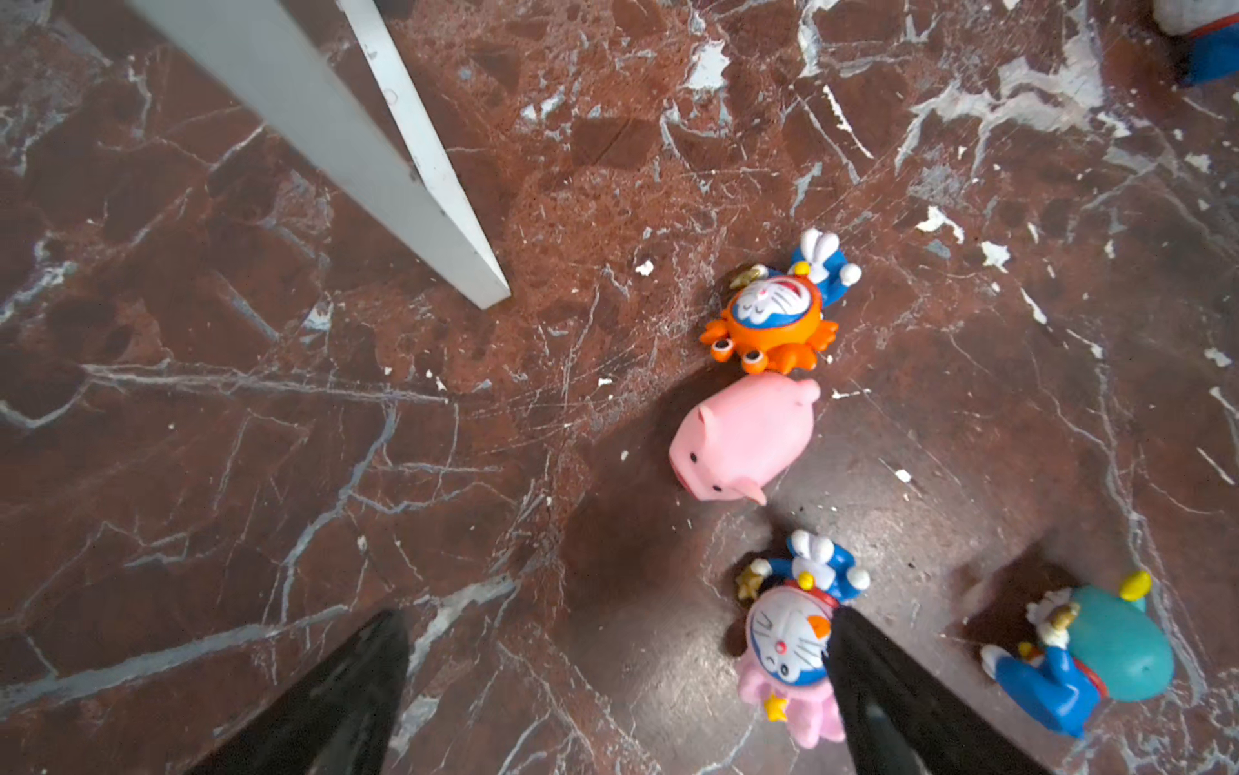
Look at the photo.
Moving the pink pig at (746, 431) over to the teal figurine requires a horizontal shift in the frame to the right.
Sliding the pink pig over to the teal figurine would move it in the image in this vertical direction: down.
